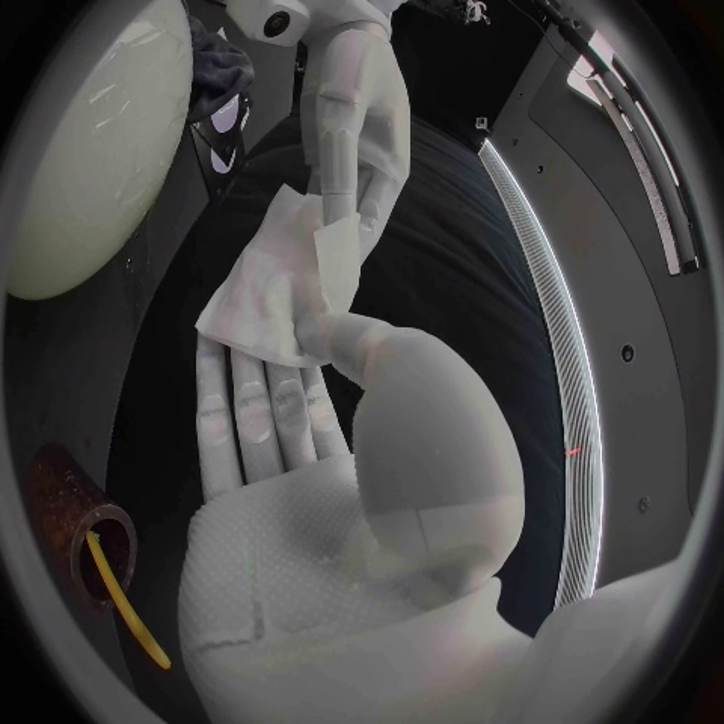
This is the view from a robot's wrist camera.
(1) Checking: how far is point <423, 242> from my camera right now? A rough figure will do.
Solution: 83 centimetres from the camera.
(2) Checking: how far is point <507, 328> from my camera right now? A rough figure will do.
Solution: 84 centimetres from the camera.
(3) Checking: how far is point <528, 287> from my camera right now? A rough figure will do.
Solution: 101 centimetres from the camera.
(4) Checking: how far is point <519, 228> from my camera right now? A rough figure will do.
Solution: 116 centimetres from the camera.
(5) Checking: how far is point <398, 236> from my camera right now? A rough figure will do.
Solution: 80 centimetres from the camera.
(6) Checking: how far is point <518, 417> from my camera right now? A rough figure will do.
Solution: 73 centimetres from the camera.
